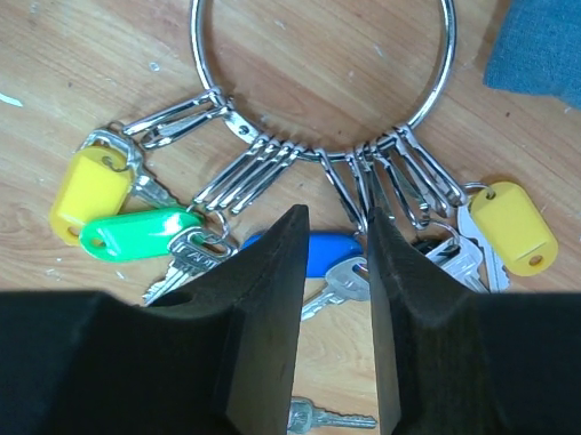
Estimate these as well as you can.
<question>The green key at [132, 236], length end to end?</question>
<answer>around 0.04 m</answer>
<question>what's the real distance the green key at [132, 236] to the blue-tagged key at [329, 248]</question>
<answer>around 0.08 m</answer>
